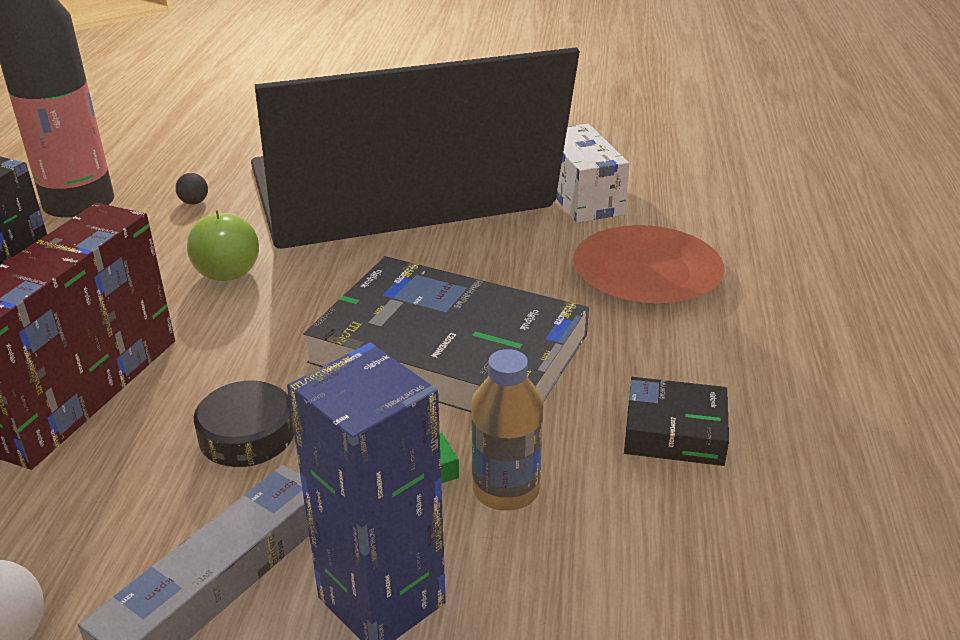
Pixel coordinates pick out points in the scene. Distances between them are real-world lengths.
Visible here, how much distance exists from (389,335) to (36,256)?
32.1 centimetres

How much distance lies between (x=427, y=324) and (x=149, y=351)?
0.275m

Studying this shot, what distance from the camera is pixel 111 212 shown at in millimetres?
919

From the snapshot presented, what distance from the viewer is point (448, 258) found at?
113.6cm

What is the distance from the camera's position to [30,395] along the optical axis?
2.717ft

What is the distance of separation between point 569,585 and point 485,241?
0.520 m

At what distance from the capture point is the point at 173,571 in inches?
27.92

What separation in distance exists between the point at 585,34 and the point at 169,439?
3.887ft

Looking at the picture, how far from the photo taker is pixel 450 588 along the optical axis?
742 millimetres

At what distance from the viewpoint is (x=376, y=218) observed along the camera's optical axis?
45.84 inches

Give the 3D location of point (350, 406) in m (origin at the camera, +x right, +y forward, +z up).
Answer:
(-0.079, 0.600, -0.053)

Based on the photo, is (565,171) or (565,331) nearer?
(565,331)

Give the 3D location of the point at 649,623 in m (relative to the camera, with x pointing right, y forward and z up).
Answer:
(0.123, 0.715, -0.221)

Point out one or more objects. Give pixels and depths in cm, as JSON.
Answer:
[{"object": "laptop", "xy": [412, 145], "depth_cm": 110.0}, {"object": "book", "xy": [449, 327], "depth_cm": 96.1}]

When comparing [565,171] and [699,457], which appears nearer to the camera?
[699,457]

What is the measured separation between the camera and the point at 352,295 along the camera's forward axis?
1008 mm

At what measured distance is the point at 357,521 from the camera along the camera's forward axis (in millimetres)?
621

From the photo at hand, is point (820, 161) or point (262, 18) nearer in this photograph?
point (820, 161)
